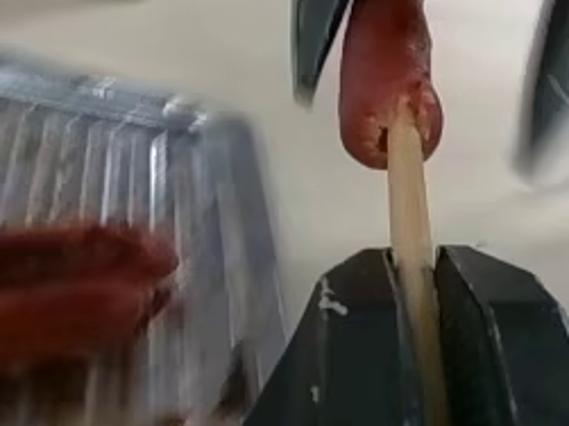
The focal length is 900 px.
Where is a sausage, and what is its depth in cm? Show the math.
Location: (388, 39)
Edge pixels: (345, 49), (428, 42)
Apparent size = √((428 − 345)² + (49 − 42)²) = 83 px
Physical size ≈ 1.5 cm
Distance from the camera = focal length × physical size / apparent size = 900 × 1.5 / 83 = 16.3 cm
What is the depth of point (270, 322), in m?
0.203
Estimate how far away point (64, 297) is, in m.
0.176
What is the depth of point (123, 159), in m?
0.244
